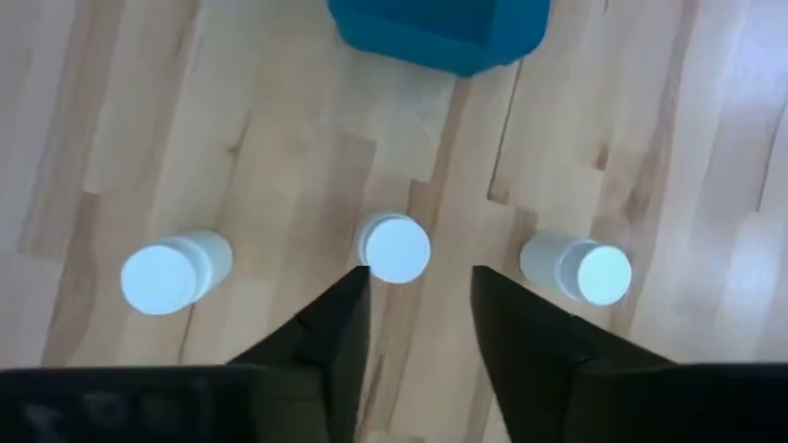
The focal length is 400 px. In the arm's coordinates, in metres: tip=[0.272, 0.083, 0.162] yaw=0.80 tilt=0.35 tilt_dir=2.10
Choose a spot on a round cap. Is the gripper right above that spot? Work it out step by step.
Round cap: pixel (395, 247)
Spot straight below the gripper: (393, 249)
Error right in the picture ~ 0.001 m
Error up in the picture ~ 0.001 m
Picture right, in the arm's axes = (cos(yaw), sin(yaw)) = (cos(0.80), sin(0.80)) = (0.697, 0.717)
Picture up, in the arm's axes = (-sin(yaw), cos(yaw)) = (-0.717, 0.697)
Move = error right * picture right + error up * picture up = 0.001 * (0.697, 0.717) + 0.001 * (-0.717, 0.697) = (0.000, 0.001) m
Goal = tip + move = (0.272, 0.083) + (0.000, 0.001) = (0.272, 0.084) m
Length of the move = sqrt(0.000**2 + 0.001**2) = 0.001 m
Lined up (within 0.02 m)? 0.001 < 0.02, so yes
